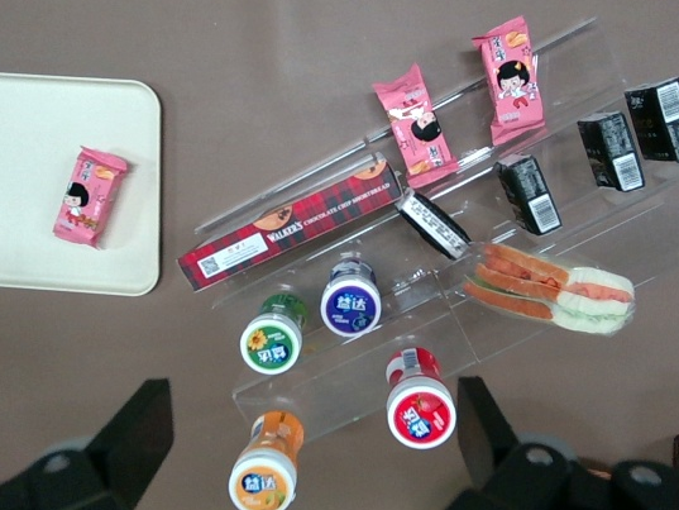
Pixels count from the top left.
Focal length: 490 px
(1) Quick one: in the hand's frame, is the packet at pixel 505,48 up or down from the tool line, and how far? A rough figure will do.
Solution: Up by 7 inches.
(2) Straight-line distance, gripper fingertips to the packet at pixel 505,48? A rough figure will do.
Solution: Approximately 18 inches.
